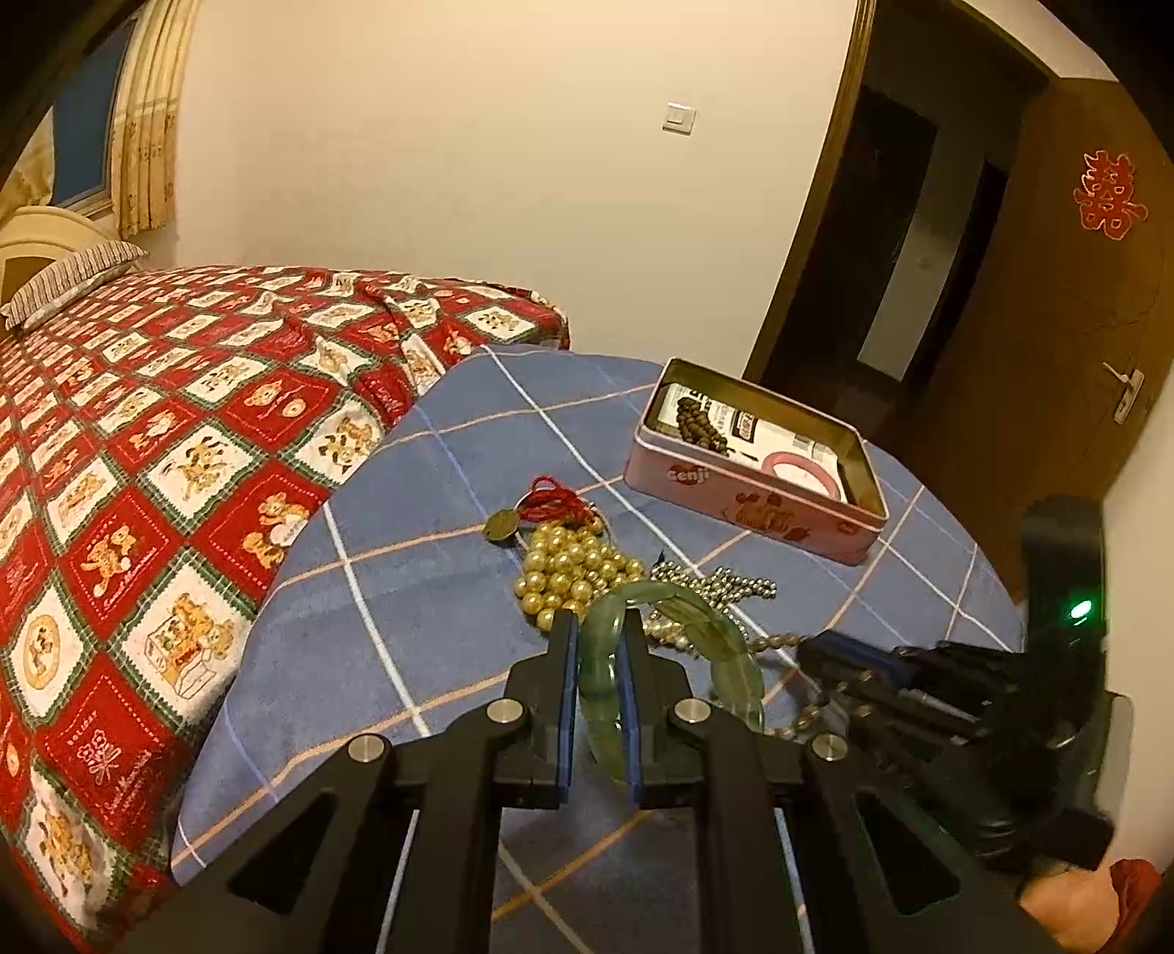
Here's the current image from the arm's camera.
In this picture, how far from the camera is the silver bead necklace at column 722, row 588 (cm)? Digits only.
25.6
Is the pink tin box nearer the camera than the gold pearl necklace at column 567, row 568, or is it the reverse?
gold pearl necklace
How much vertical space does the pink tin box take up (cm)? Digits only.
4.9
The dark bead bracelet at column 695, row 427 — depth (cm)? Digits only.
35.3
